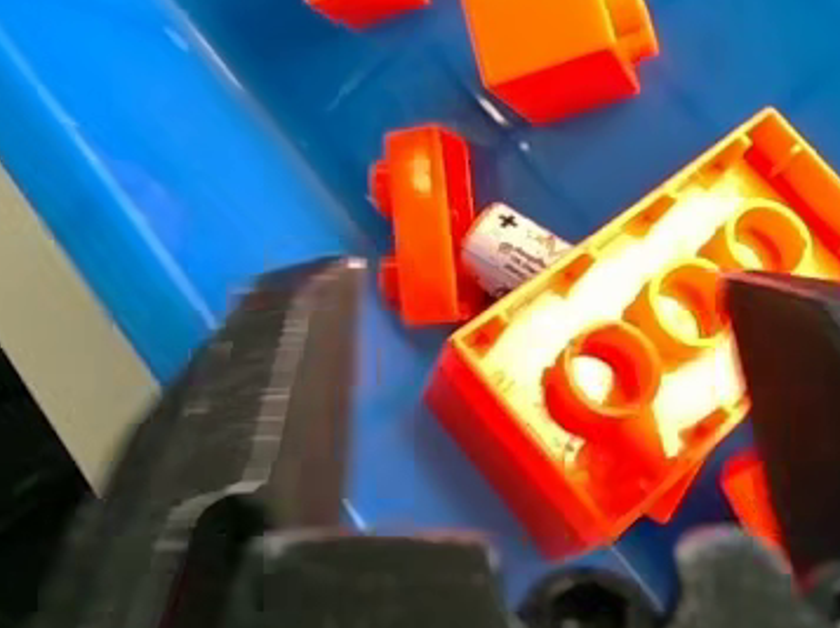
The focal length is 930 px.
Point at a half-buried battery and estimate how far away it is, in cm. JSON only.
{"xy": [514, 245], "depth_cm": 14.5}
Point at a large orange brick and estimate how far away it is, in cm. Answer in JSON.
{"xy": [667, 325], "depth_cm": 12.5}
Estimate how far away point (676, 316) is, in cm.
13.0
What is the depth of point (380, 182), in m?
0.153
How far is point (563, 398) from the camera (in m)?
0.118
